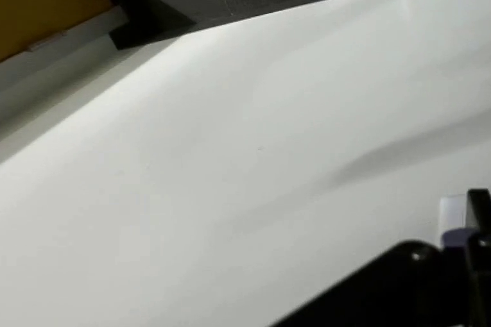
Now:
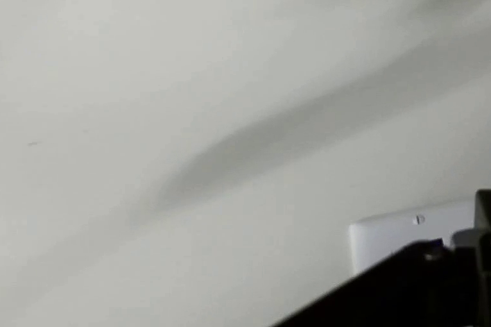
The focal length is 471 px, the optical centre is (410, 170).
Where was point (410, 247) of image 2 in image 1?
on the gripper
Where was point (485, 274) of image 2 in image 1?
on the gripper
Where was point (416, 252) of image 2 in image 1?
on the gripper
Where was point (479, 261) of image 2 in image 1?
on the gripper
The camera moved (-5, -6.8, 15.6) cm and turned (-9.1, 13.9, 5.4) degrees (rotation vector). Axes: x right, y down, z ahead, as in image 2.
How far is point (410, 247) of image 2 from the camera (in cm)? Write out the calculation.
Match in image 1: it moves with the camera, so can't triangulate
Estimated depth ~ 12.4 cm
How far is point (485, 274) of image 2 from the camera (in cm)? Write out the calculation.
Match in image 1: it moves with the camera, so can't triangulate
Estimated depth ~ 10.6 cm
